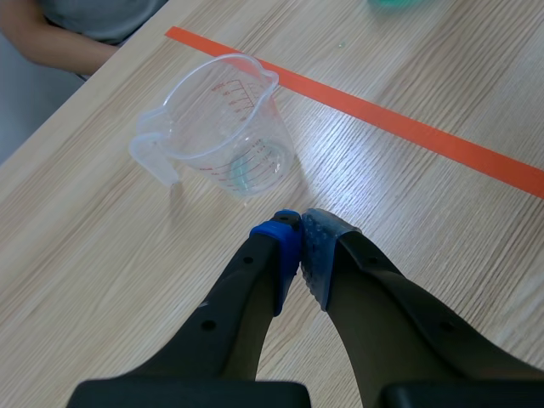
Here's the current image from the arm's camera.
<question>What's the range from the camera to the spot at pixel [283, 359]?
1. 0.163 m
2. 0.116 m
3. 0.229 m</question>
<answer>3.</answer>
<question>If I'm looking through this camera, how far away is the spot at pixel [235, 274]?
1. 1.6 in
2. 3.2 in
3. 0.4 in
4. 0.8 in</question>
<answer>2.</answer>
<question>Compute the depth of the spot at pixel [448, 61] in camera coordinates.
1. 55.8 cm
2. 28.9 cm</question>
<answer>2.</answer>
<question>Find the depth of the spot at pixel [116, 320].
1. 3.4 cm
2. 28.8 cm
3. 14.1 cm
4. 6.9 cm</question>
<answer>2.</answer>
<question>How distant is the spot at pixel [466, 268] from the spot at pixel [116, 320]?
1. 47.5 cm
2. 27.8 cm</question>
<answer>2.</answer>
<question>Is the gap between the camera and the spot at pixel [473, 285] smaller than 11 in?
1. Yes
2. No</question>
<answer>1.</answer>
